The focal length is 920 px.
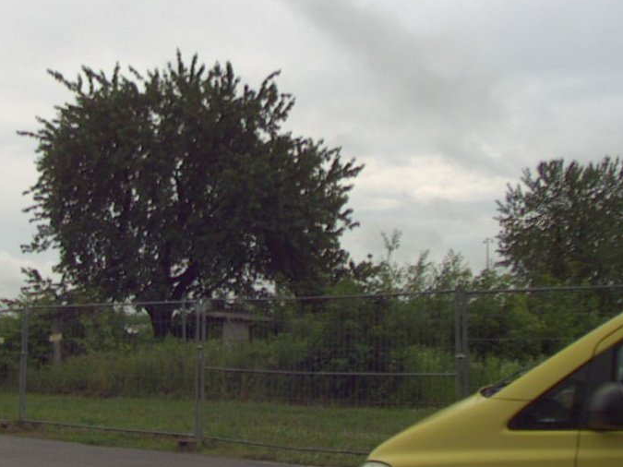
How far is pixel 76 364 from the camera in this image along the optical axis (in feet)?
75.2

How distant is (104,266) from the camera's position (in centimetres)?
3360

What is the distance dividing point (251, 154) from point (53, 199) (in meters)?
7.06

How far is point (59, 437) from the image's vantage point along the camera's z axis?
1320 centimetres

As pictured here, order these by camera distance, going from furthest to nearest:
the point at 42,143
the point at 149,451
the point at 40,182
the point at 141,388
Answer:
the point at 42,143
the point at 40,182
the point at 141,388
the point at 149,451

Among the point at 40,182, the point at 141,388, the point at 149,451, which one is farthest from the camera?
the point at 40,182

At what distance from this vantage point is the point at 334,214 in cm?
3338

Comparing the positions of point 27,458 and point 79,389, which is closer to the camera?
point 27,458

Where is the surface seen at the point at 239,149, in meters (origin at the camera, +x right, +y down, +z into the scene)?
(-2.50, -2.82, 32.01)

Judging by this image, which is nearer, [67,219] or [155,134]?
[155,134]

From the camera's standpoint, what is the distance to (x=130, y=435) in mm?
12499

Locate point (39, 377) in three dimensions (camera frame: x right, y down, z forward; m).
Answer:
(-7.21, 3.71, 23.62)

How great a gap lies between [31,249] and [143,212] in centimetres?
468

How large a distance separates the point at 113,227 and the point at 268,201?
549 centimetres

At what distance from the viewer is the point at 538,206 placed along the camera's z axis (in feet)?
219

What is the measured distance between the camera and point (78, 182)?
3137cm

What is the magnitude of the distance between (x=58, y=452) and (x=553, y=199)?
59.1 metres

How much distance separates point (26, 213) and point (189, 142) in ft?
22.0

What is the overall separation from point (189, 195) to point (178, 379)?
11845 millimetres

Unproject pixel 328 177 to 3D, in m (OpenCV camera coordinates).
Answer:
(0.48, -1.92, 33.73)

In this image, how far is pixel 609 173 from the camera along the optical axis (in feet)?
225

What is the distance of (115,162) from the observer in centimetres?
3026
